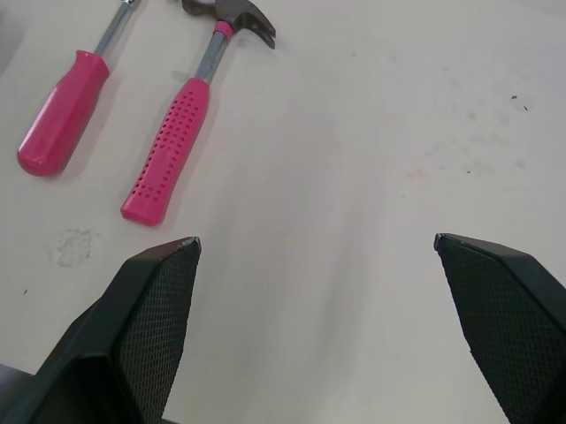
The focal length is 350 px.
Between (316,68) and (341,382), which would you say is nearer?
(341,382)

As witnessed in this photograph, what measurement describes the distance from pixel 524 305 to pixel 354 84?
0.675 ft

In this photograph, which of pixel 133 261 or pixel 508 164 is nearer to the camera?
pixel 133 261

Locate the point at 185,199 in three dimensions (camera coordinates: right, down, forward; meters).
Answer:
(-0.058, -0.010, 0.207)

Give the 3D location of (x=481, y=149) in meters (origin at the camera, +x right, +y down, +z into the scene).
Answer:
(0.135, -0.045, 0.234)

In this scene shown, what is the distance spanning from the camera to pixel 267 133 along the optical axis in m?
0.22

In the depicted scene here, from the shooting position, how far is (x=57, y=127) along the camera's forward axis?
0.21m

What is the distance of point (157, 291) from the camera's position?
0.07 meters

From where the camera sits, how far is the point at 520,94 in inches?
9.82

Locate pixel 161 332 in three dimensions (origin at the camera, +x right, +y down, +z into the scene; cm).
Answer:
(-2.5, 2.5, 7.2)

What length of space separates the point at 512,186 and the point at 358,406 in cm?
17.1

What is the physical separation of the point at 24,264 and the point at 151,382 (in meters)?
0.17

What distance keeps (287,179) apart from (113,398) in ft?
0.56

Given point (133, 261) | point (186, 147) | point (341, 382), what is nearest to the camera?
point (133, 261)

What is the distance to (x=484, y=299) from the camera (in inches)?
3.05

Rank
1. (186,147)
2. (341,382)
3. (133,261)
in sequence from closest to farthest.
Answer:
(133,261)
(341,382)
(186,147)

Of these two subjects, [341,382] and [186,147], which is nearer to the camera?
[341,382]

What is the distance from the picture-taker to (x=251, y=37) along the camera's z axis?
243mm

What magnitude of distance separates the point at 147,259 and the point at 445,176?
0.676 feet

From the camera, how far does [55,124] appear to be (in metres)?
0.21

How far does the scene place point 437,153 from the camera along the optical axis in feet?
0.76

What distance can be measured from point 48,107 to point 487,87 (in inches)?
11.57

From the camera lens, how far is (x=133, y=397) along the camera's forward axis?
2.38 inches
